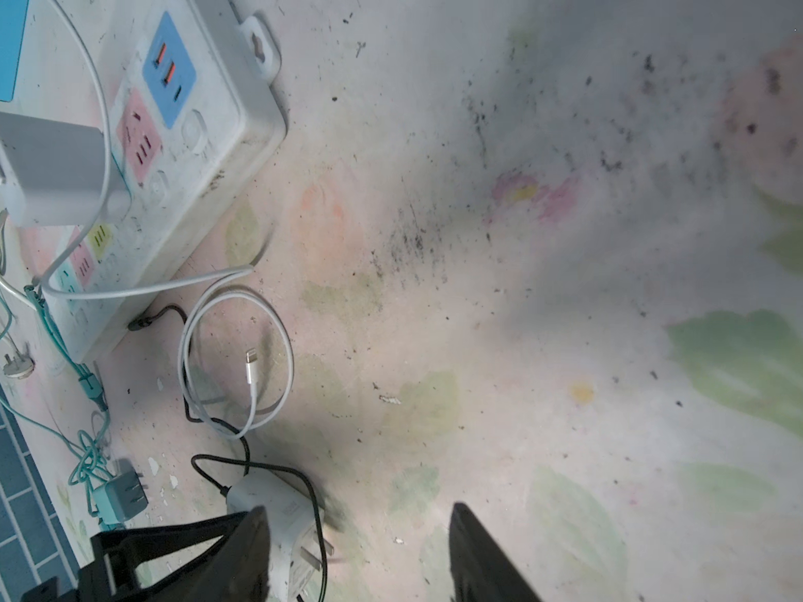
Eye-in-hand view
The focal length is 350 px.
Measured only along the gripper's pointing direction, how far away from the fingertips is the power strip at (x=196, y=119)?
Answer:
approximately 0.122 m
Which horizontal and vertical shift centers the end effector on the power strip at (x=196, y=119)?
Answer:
0.074 m left, 0.094 m up
